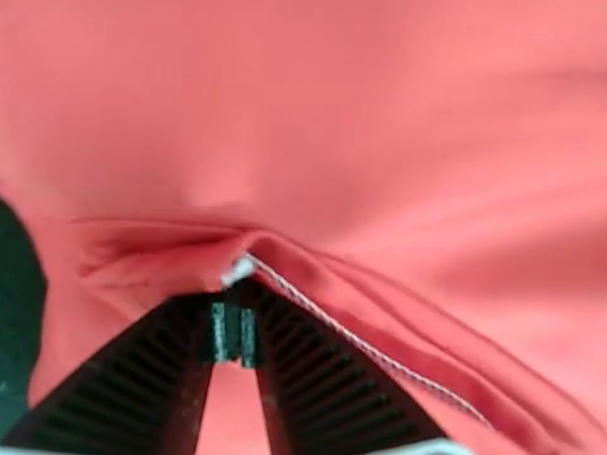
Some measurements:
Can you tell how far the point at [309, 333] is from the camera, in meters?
Around 0.111 meters
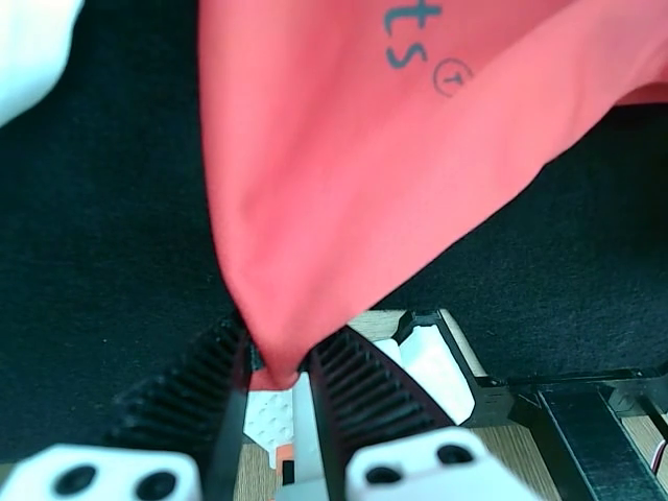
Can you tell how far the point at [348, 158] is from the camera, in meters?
Around 0.144 meters
